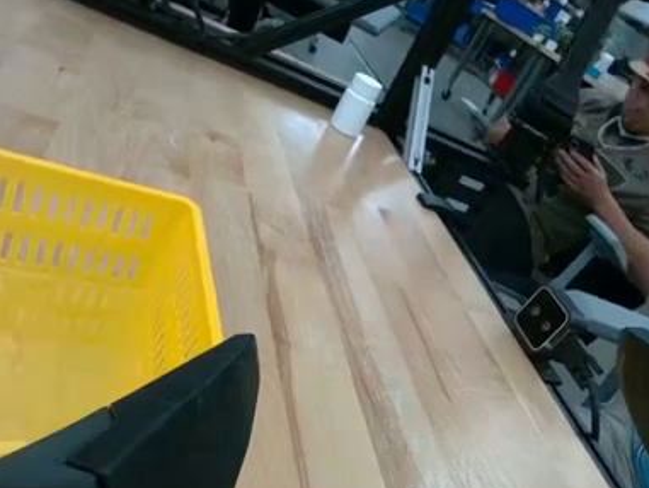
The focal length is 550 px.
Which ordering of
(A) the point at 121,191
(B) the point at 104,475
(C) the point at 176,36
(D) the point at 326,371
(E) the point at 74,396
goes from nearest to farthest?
1. (B) the point at 104,475
2. (E) the point at 74,396
3. (A) the point at 121,191
4. (D) the point at 326,371
5. (C) the point at 176,36

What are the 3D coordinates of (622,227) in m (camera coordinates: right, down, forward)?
(0.764, -0.042, 1.337)

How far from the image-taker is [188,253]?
0.274 meters

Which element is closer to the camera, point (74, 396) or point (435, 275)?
point (74, 396)

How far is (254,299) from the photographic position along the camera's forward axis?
0.348 meters

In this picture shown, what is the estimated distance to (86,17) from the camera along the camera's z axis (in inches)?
23.92

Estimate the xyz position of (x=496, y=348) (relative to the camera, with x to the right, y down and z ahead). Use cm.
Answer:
(14.0, 8.5, 43.4)

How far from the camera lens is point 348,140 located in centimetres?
67.9

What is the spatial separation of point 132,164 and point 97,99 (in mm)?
96

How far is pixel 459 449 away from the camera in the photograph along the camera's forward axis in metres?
0.317

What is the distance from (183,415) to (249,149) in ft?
1.528

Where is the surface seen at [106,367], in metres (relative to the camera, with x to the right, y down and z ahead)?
(-0.098, 0.056, 0.262)

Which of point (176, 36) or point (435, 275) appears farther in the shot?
point (176, 36)

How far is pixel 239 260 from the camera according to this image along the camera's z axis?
375 millimetres

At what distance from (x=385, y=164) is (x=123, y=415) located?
0.618 meters

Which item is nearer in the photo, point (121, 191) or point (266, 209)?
point (121, 191)

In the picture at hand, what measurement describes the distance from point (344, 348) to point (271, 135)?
0.985 feet

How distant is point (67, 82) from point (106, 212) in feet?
0.792

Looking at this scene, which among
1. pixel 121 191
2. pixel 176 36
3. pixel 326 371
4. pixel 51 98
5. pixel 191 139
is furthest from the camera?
pixel 176 36

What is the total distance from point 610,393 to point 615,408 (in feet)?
0.039

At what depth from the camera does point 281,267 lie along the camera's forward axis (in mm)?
392

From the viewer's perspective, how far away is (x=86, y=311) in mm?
284

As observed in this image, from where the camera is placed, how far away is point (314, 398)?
0.301 metres
